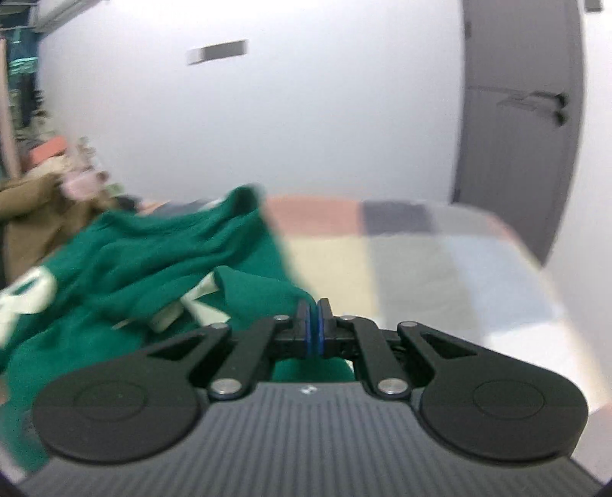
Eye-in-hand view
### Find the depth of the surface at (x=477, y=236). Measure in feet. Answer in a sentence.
Along the camera's viewing axis, the surface at (x=477, y=236) is 1.6 feet out.

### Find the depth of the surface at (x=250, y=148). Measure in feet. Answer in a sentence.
Along the camera's viewing axis, the surface at (x=250, y=148) is 5.4 feet out.

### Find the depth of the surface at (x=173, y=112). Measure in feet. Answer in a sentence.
Along the camera's viewing axis, the surface at (x=173, y=112) is 5.0 feet out.

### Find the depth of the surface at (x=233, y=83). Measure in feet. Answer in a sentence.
Along the camera's viewing axis, the surface at (x=233, y=83) is 4.7 feet out.

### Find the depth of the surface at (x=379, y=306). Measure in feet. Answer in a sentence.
Along the camera's viewing axis, the surface at (x=379, y=306) is 1.2 feet out.

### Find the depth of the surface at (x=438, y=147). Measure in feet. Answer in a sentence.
Along the camera's viewing axis, the surface at (x=438, y=147) is 5.3 feet out.

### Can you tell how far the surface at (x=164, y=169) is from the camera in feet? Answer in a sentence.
The surface at (x=164, y=169) sits 5.6 feet from the camera.

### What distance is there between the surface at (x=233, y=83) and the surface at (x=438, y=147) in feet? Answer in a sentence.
The distance separating the surface at (x=233, y=83) and the surface at (x=438, y=147) is roughly 4.3 feet.

